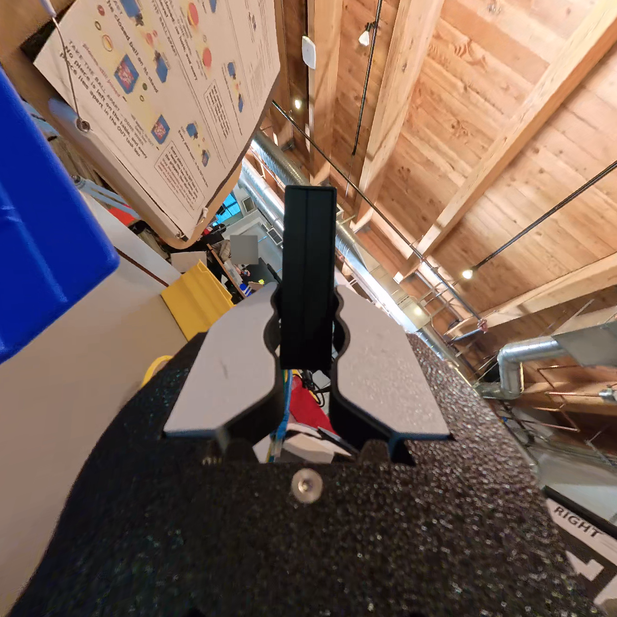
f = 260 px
1. How far away from the viewer does the hanging printed board at pixel 160,100 sit?
A. 314 millimeters
B. 131 millimeters
C. 203 millimeters
A. 314 millimeters
2. Could you estimate how far the yellow bin at pixel 197,297 is from the camera?
A. 504 millimeters
B. 240 millimeters
C. 114 millimeters
A. 504 millimeters
3. what depth is the spot at 529,50 at
A. 1842 millimeters
B. 2848 millimeters
A. 1842 millimeters
4. From this vantage point, how far off is the spot at 206,239?
A. 3704 millimeters
B. 1209 millimeters
C. 2116 millimeters
A. 3704 millimeters
5. How far does the spot at 206,239 sit from the spot at 436,549?
A. 4081 millimeters
B. 6908 millimeters
C. 2412 millimeters
D. 11691 millimeters
A. 4081 millimeters
